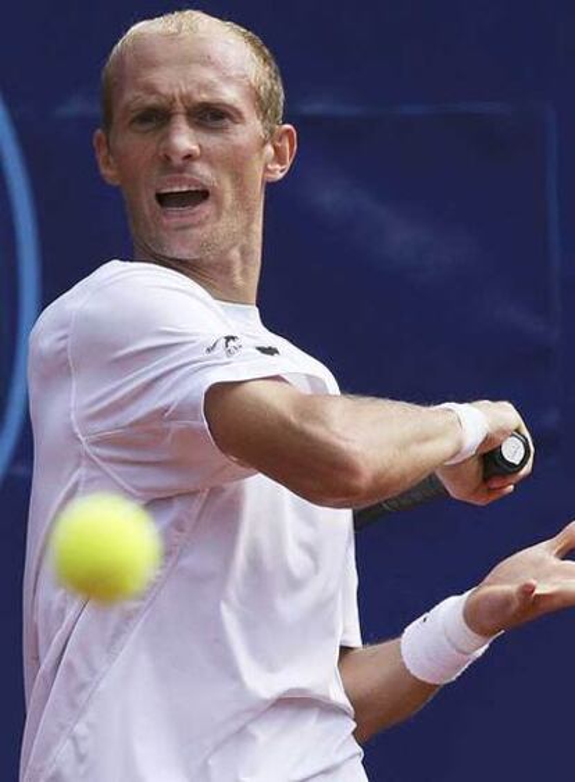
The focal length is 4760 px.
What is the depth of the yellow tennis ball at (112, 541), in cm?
720.3
